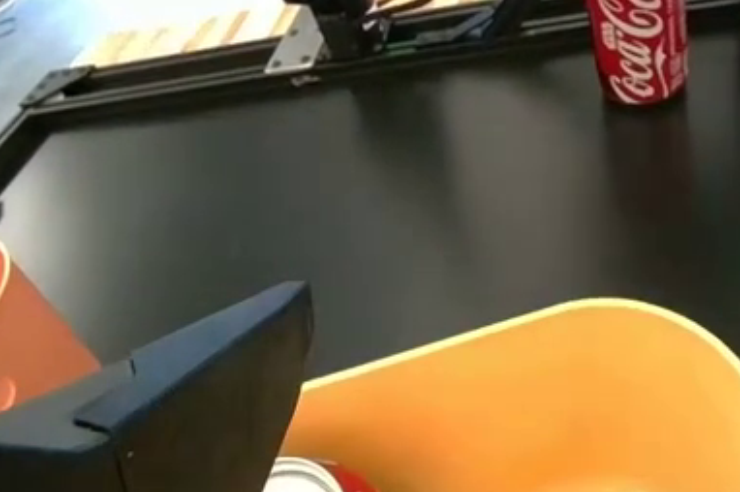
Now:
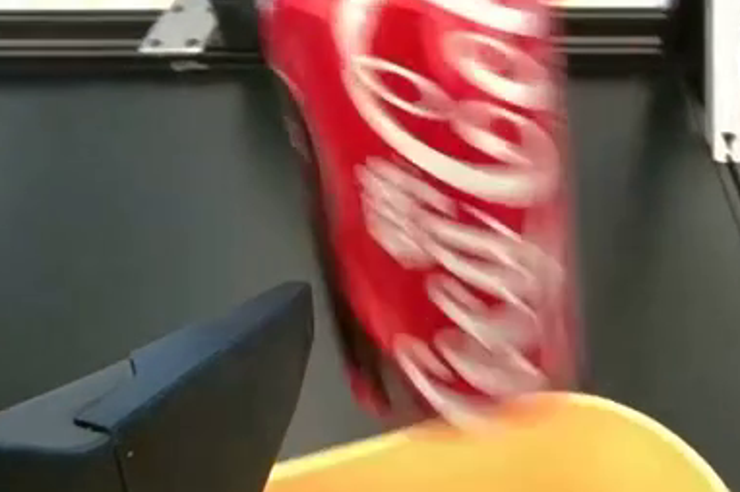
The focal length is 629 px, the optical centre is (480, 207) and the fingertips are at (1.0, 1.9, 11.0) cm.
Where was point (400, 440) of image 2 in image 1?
[469, 336]
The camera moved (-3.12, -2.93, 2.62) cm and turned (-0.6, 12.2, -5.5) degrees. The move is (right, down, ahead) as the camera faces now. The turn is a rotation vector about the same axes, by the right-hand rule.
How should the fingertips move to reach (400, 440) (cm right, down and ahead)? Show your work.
Same point in image 1: (469, 336)
Lens distortion: small
Corrected for the turn = (469, 336) rotated by (0.6, -12.2, 5.5) degrees = (320, 325)
Disparity in y = 325 − 440 = -115 px
Pixels from centre = 325 − 207 = 118 px
Depth = (focal length × move down − pixels from centre × move ahead) ÷ disparity = (629 × (-2.93) − 118 × 2.62) ÷ (-115) = (-1842.97 − 309.16) ÷ (-115) = -2152.13 ÷ (-115) = 18.7 cm
Right of the camera = (x − centre x) × depth ÷ focal length = (400 − 480) × 18.7 ÷ 629 = -2.4 cm
Down from the camera = (y − centre y) × depth ÷ focal length = (440 − 207) × 18.7 ÷ 629 = 6.9 cm
Offset = (right, down, depth) − fingertips = (-2.4, 6.9, 18.7) − (1.0, 1.9, 11.0) = (-3.4, 5.0, 7.7) cm
If I closed now, would that point be between the fingertips? no
